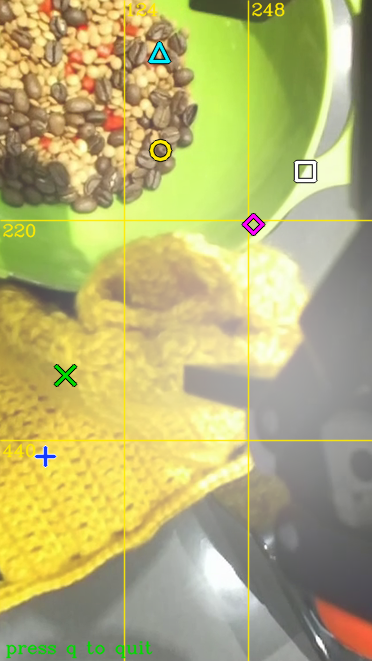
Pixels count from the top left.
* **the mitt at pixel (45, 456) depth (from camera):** 11.8 in
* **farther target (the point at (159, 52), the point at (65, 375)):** The point at (159, 52)
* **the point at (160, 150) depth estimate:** 12.0 in
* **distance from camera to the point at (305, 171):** 10.0 in
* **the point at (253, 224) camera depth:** 10.2 in
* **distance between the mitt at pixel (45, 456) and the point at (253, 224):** 5.6 in
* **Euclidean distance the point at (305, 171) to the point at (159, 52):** 4.0 in
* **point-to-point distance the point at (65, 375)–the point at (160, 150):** 5.4 in
